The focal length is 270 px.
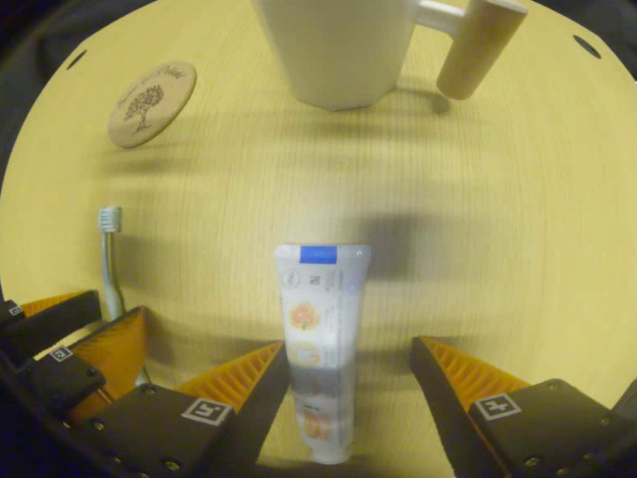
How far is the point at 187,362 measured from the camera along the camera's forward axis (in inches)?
5.77

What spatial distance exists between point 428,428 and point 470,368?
0.09 meters

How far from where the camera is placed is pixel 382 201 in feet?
0.46

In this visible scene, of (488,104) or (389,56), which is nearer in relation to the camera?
(389,56)

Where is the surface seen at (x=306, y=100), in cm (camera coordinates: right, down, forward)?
(-0.9, -9.3, 14.3)

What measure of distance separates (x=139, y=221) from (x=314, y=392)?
0.520 feet

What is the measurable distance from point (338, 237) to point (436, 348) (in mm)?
83

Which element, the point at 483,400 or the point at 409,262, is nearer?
the point at 483,400

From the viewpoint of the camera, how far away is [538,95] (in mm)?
131

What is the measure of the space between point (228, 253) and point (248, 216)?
2.6 cm

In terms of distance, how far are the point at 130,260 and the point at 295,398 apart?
0.472 ft

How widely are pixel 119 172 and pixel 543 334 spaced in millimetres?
325

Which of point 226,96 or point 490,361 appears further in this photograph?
point 226,96

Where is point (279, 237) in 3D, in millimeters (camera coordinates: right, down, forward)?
(-20, -1, 144)

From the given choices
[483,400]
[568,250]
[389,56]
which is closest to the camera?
[483,400]

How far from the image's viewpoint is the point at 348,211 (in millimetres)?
142

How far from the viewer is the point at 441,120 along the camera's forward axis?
139mm

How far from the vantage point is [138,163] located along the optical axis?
0.15 meters

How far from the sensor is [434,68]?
0.14m

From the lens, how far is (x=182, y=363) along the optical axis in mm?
147

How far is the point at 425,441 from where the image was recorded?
130 mm

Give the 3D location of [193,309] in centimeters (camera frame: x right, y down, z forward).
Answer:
(-7.6, 4.6, 14.7)

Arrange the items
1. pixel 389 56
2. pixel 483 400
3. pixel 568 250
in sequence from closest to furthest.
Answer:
pixel 483 400 < pixel 389 56 < pixel 568 250
